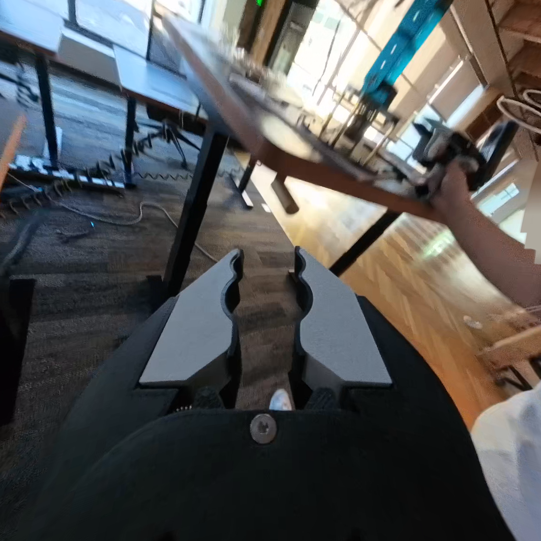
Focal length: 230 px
The spot at pixel [475, 27]: less than 7 metres from camera? Return a boolean. -> True
Compare the depth of the spot at pixel [254, 99] and the spot at pixel [30, 154]. Which is farther? -> The spot at pixel [30, 154].
In this picture, how far from the camera is the spot at pixel [288, 207] (m)? -> 0.33 metres.
From where the camera sits, does the spot at pixel [1, 306] lie nearer than the spot at pixel [245, 25]? Return a boolean. -> True
